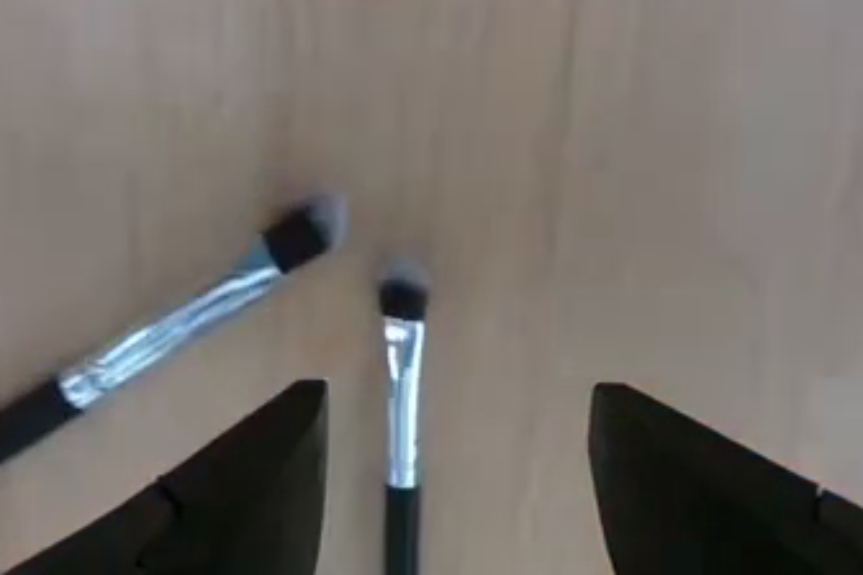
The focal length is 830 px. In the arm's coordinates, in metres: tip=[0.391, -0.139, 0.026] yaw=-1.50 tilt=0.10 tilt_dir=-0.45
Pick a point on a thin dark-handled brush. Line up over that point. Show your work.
Thin dark-handled brush: pixel (399, 406)
Spot straight below the gripper: (434, 344)
Offset right in the image ≈ -0.006 m
Offset up in the image ≈ -0.012 m
Image right, in the arm's axes = (cos(yaw), sin(yaw)) = (cos(-1.50), sin(-1.50)) = (0.071, -0.997)
Image up, in the arm's axes = (-sin(yaw), cos(yaw)) = (0.997, 0.071)
Move = offset right * image right + offset up * image up = -0.006 * (0.071, -0.997) + (-0.012) * (0.997, 0.071) = (-0.012, 0.005) m
Target = tip + move = (0.391, -0.139) + (-0.012, 0.005) = (0.379, -0.134) m
Length of the move = sqrt((-0.012)^2 + 0.005^2) = 0.013 m
Lined up before the move (within 0.02 m)? 0.013 < 0.02, so yes
